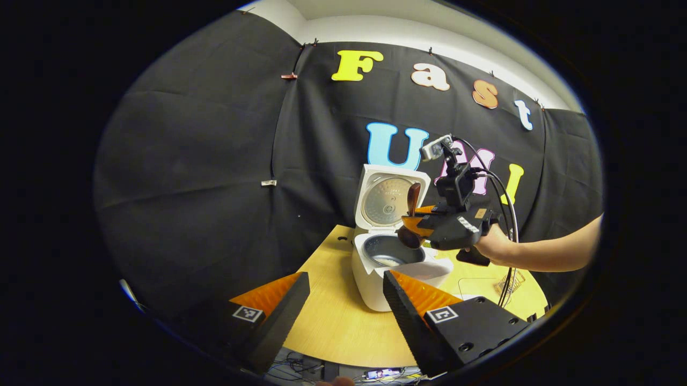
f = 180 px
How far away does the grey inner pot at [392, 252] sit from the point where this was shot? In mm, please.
571 millimeters.

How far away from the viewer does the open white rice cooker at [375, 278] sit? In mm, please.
339 millimeters.

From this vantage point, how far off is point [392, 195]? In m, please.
0.526 meters.

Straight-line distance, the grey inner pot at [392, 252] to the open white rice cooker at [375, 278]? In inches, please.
10.0 inches.

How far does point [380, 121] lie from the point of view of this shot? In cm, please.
79.5 centimeters.

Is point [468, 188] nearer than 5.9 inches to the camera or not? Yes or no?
No.

